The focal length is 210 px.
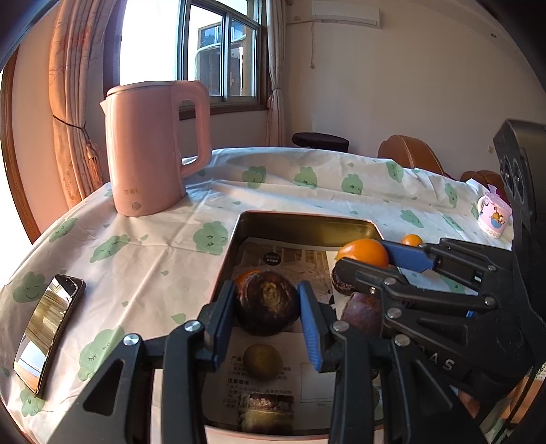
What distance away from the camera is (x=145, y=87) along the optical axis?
0.670 ft

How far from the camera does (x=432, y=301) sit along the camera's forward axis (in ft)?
0.236

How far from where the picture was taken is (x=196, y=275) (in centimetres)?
20.3

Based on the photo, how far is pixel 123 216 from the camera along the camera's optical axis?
11.58 inches

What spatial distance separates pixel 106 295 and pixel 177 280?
0.086 metres

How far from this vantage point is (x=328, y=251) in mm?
237

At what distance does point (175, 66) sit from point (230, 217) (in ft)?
4.551

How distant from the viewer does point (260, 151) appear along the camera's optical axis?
15.67 inches

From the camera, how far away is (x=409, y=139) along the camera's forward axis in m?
1.167

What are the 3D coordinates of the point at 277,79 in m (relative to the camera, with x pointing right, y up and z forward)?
(0.117, 1.656, 1.799)

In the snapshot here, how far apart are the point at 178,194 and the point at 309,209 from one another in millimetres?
221

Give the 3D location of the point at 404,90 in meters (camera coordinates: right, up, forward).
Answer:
(1.538, 1.608, 1.538)

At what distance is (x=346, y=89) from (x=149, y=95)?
2428 mm

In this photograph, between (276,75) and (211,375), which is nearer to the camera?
(211,375)

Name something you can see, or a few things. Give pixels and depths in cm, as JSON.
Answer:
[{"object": "tablecloth", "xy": [153, 249], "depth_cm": 22.9}, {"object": "dark fruit", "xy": [267, 300], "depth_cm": 10.4}, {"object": "kettle", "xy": [153, 150], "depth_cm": 26.5}]

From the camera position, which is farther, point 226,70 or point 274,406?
point 226,70

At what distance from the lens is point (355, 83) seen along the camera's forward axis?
1.752 m

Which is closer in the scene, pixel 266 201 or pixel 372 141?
pixel 266 201
